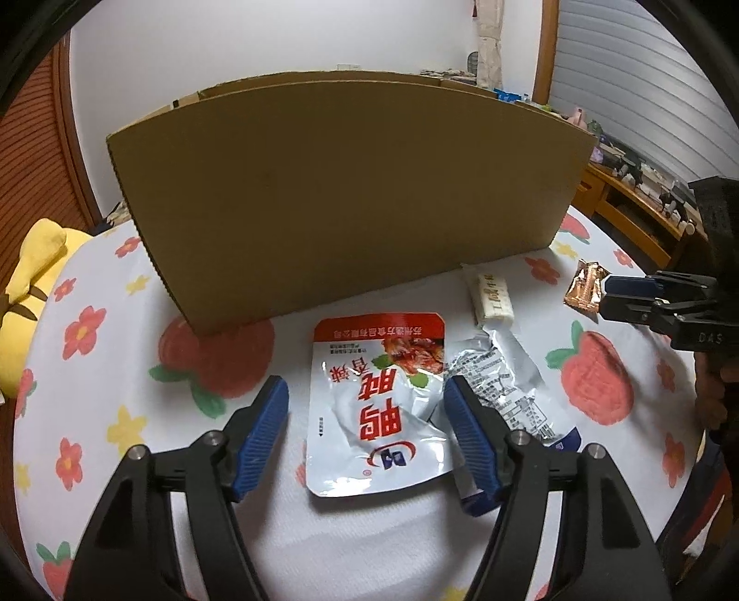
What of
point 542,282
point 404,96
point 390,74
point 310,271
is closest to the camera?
point 404,96

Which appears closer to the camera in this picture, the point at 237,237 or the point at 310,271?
the point at 237,237

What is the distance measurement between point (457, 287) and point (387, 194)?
0.290 ft

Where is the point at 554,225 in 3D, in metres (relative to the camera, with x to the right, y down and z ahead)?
(0.167, -0.073, 0.207)

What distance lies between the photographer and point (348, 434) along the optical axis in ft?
0.361

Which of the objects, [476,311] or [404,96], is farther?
[476,311]

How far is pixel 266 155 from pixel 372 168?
0.148 feet

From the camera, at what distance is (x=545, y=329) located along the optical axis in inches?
6.52

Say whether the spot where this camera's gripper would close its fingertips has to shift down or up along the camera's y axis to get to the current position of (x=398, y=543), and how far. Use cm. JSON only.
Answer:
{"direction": "down", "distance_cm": 6.2}

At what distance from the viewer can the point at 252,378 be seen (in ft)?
0.438

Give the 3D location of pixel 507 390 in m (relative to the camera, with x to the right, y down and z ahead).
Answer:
(0.065, 0.039, 0.118)

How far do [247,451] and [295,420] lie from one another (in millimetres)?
52

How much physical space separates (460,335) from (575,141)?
0.164 m

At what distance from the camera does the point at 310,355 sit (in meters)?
0.146

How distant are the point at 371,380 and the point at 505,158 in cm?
13.8

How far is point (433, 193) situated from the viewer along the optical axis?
0.134m

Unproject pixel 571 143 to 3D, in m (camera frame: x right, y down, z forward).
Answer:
(0.142, -0.114, 0.134)

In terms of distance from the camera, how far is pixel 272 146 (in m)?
0.088

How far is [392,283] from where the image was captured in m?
0.179

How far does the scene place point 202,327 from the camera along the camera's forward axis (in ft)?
0.465

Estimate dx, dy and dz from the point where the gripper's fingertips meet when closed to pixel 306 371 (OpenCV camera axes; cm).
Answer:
(-3.1, -0.2, 0.9)

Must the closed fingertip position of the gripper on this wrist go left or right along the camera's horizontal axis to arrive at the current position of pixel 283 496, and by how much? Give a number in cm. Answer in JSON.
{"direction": "left", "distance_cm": 3.6}

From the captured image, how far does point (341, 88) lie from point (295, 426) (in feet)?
0.463

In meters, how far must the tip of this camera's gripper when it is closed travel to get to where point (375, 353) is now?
0.014

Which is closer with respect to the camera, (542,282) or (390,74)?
(542,282)

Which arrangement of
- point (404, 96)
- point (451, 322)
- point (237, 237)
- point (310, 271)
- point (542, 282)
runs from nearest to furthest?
point (404, 96) → point (237, 237) → point (310, 271) → point (451, 322) → point (542, 282)

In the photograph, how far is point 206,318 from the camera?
138 millimetres
